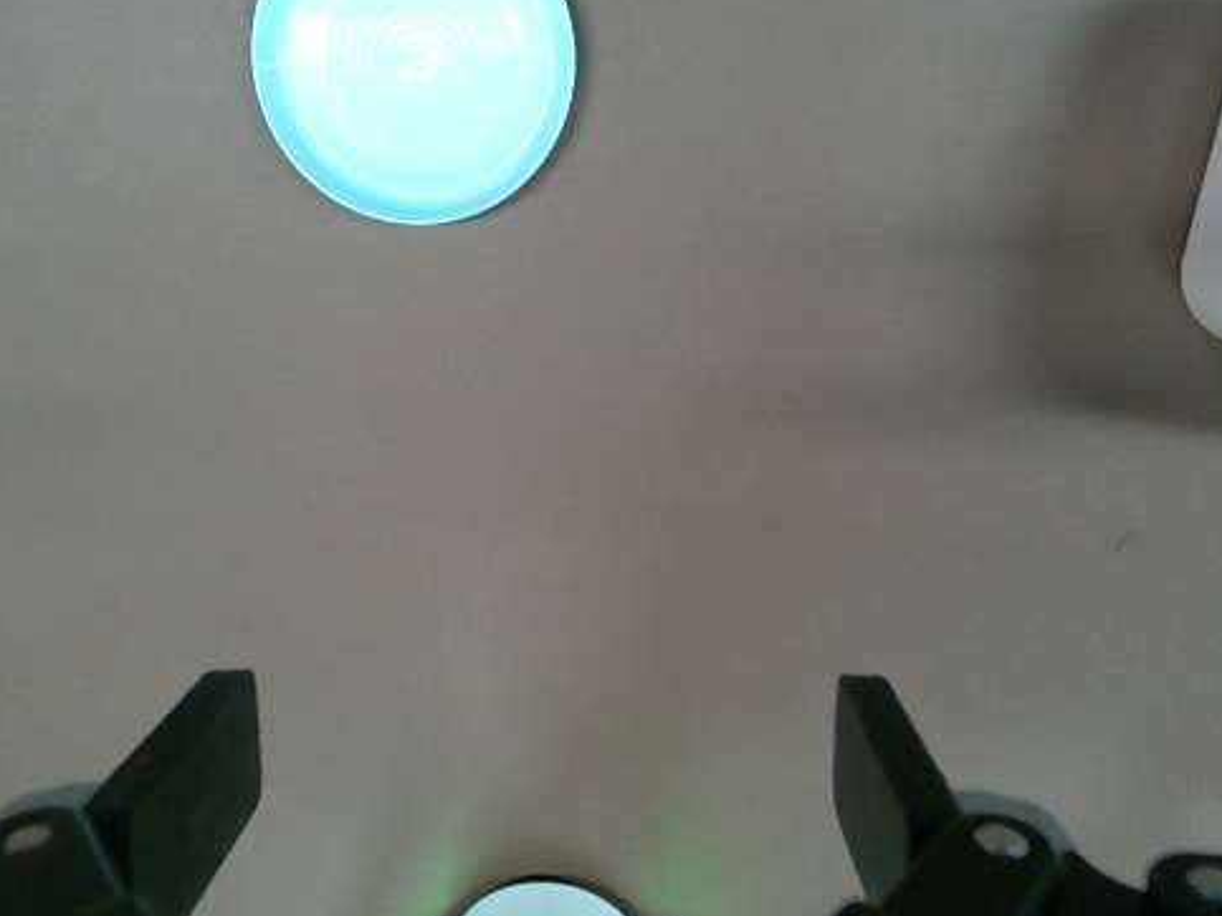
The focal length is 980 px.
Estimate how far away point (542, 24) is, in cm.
55.2
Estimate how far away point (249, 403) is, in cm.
62.5
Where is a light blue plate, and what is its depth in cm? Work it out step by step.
Location: (411, 31)
Opposite edges: (254, 55), (575, 55)
Apparent size = 575 - 254 = 321 px
Physical size ~ 18.4 cm
Distance = focal length * physical size / apparent size = 980 * 18.4 / 321 = 56.2 cm
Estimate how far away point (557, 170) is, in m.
0.581
